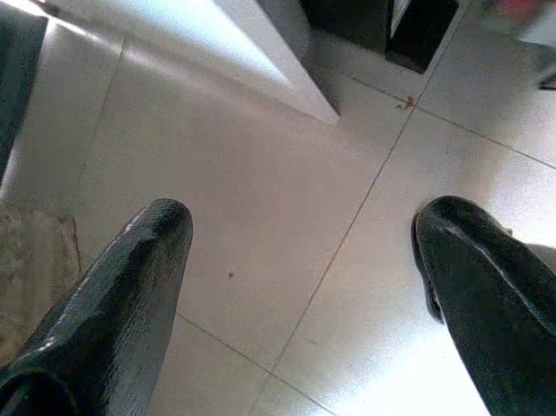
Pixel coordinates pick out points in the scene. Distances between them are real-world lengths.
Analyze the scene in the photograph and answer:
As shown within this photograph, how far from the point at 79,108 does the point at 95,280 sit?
37.05 inches

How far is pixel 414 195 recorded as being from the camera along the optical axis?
0.638m

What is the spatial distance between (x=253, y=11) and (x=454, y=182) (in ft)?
1.633

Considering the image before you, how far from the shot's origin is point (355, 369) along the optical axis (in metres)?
0.690

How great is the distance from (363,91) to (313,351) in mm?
498

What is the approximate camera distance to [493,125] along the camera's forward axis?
59.3 cm

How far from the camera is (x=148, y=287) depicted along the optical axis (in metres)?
0.071

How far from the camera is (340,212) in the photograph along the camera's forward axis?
675mm

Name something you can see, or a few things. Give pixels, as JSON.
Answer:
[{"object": "tiled floor", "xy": [262, 224]}]

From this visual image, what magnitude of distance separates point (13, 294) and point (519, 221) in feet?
3.877

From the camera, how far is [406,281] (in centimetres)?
64.7

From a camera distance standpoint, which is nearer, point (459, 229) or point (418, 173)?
point (459, 229)

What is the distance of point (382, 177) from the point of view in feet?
2.133

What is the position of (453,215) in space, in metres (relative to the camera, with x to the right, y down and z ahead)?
(0.042, 0.002, 0.088)

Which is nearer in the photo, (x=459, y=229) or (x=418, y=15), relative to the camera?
(x=459, y=229)

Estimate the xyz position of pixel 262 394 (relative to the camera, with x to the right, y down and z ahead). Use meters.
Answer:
(-0.031, 0.388, 0.765)

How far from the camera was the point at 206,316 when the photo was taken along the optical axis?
0.784 m
